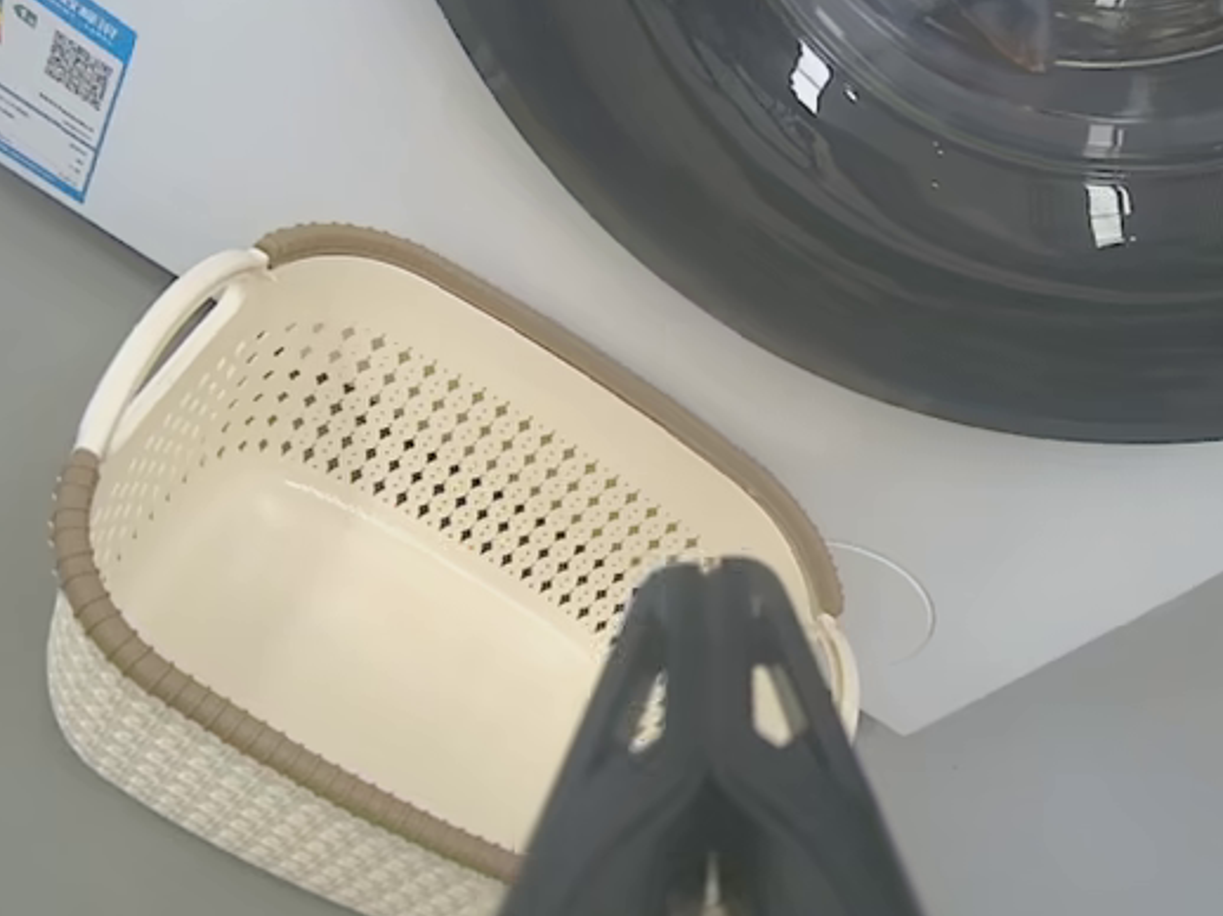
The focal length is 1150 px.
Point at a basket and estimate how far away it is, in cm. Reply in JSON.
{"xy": [378, 485], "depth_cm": 55.7}
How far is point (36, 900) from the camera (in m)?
0.392
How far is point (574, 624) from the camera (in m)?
0.585
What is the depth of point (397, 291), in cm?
48.9
